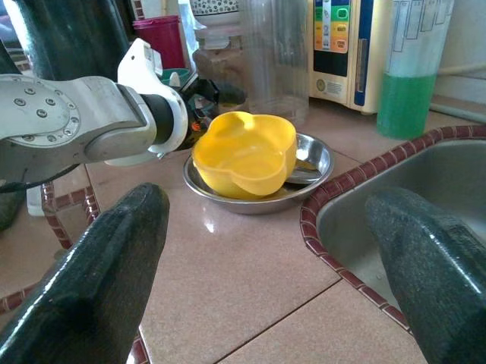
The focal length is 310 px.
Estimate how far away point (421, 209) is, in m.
0.08
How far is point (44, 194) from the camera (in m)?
0.40
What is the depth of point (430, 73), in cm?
35.7
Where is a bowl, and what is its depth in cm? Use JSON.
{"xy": [244, 155], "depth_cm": 35.4}
